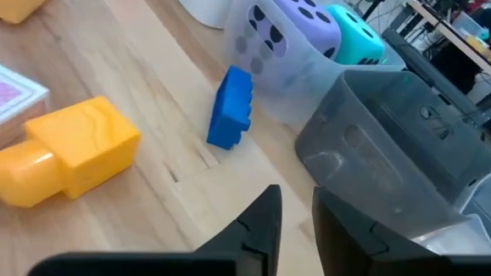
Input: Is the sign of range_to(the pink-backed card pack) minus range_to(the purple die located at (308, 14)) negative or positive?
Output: negative
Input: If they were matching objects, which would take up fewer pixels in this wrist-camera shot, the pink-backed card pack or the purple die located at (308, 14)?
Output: the purple die
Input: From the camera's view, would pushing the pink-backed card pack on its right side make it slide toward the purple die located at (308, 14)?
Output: no
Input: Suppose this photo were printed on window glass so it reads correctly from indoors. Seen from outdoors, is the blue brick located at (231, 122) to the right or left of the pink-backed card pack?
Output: left
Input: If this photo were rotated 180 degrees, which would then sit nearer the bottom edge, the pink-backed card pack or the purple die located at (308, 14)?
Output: the purple die
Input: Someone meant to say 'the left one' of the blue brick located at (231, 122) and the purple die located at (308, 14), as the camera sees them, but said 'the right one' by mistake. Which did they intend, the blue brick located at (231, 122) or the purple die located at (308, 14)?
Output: the blue brick
